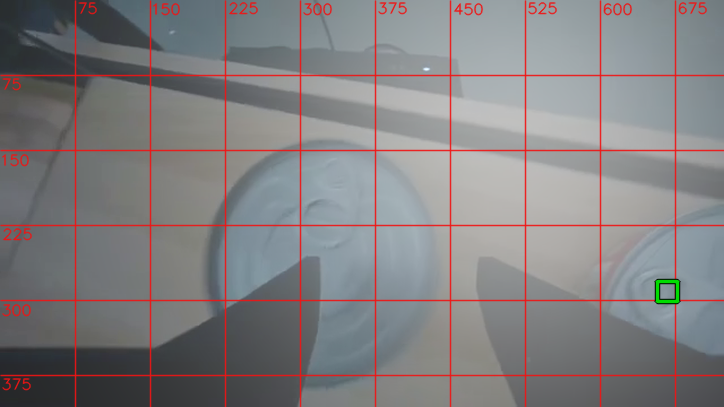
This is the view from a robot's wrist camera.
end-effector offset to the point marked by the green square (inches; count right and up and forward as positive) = (+2.9, -0.1, -0.3)
